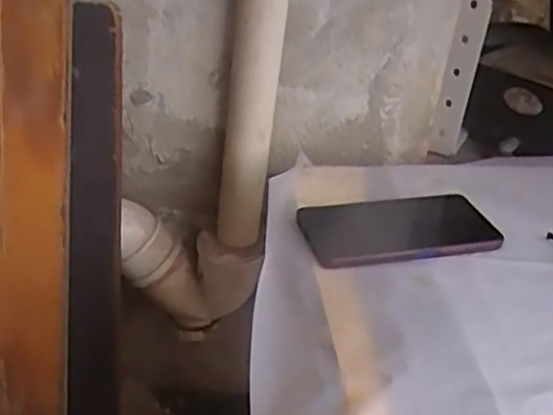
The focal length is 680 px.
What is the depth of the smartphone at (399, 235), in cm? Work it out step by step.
Opposite edges: (305, 239), (490, 222)
Actual size parallel to the image plane ≈ 16.1 cm
Apparent size = sqrt((490 - 305)^2 + (239 - 222)^2) = 186 px
Distance from the camera = focal length * actual size / apparent size = 680 * 16.1 / 186 = 58.9 cm
